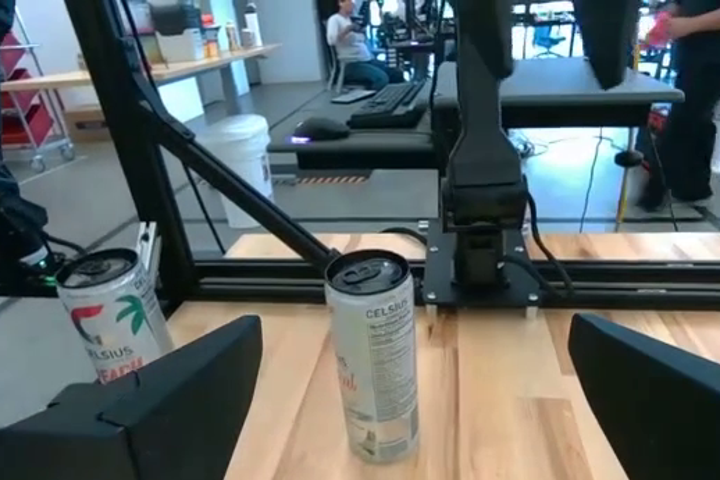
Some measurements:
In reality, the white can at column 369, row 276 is 53 millimetres wide.
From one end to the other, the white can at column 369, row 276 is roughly 159 millimetres.
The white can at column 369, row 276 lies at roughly 286 millimetres from the camera.
